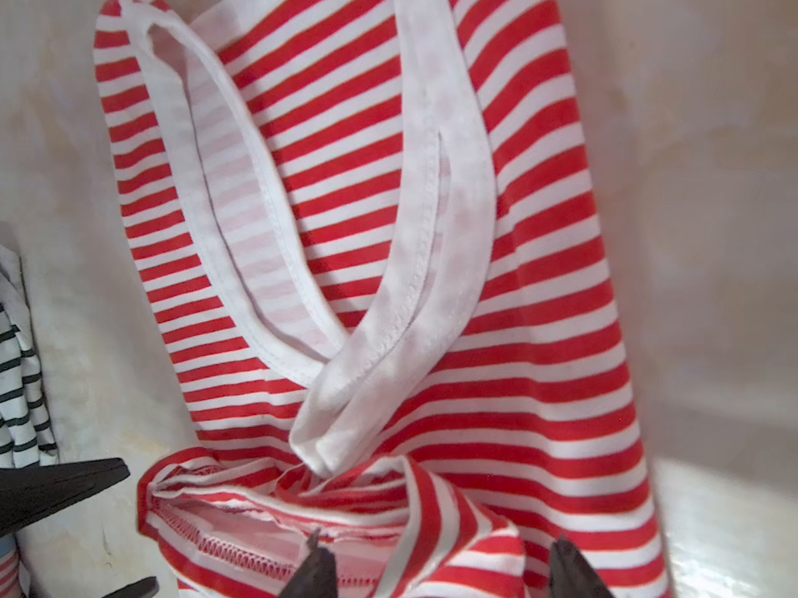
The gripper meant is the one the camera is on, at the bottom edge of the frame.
jaw tips to the striped cloth seen at (344, 130) forward along the tool axis - 87mm
the striped cloth seen at (344, 130) side relative to gripper (left/right) - left
hand-cam up/down offset from the gripper axis to the striped cloth seen at (344, 130) - up by 77mm
